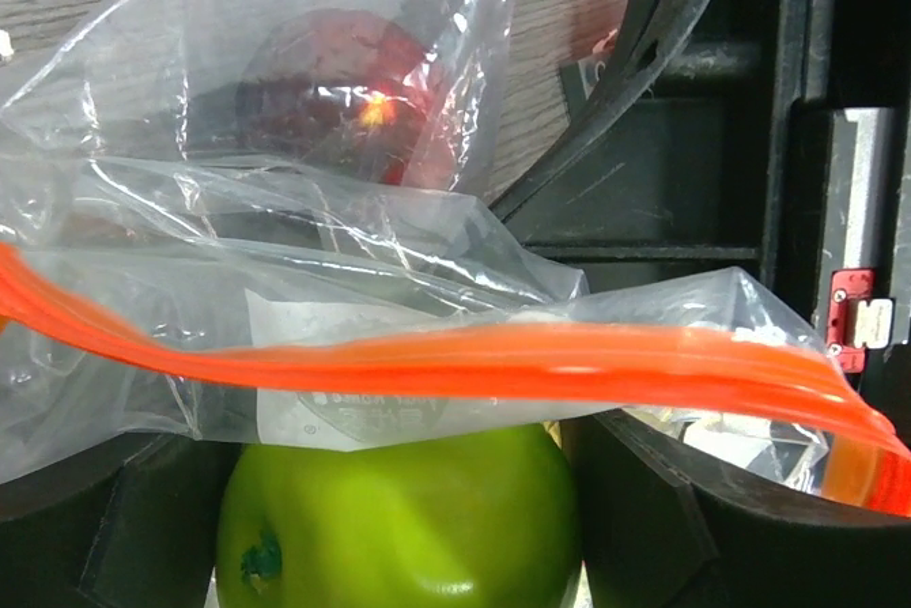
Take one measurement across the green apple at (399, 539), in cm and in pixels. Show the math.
Actual span ≈ 6.8 cm
Endpoints: (218, 539), (578, 539)
Span in the image = 578 − 218 = 360 px
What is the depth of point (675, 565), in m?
0.086
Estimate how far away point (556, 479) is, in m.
0.110
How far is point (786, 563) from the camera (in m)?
0.061
